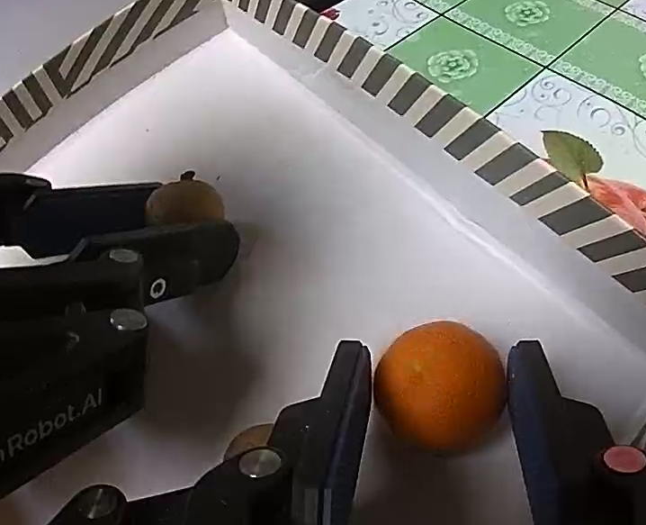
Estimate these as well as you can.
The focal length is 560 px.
Q: For this image, determine the depth of the surface at (152, 502). Answer in cm. Roughly is fine.
A: ~8 cm
Q: At which pixel can you see an orange, and how far away, in cm?
A: (441, 386), 11 cm
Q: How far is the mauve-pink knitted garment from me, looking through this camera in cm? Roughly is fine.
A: not found
